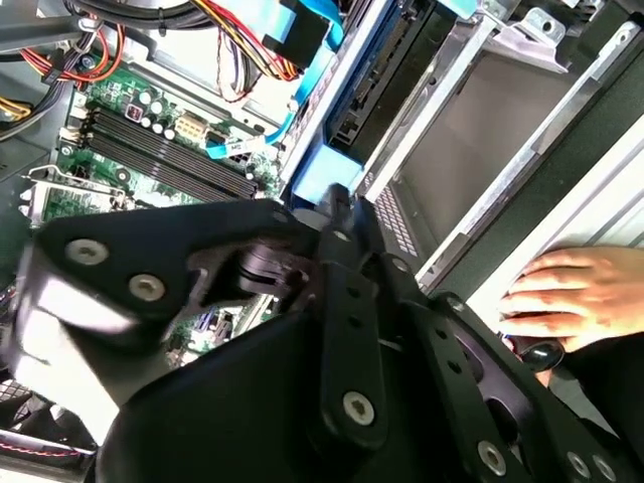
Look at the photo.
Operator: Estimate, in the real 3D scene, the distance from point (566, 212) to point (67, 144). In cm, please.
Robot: 42.9cm
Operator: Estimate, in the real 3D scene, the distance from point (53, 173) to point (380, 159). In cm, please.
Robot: 26.5cm
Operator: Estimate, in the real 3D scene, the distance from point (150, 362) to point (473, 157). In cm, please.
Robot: 21.2cm
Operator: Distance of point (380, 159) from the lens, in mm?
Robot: 177mm
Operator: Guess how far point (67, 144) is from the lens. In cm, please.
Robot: 30.3cm
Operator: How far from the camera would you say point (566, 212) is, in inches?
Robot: 14.4in
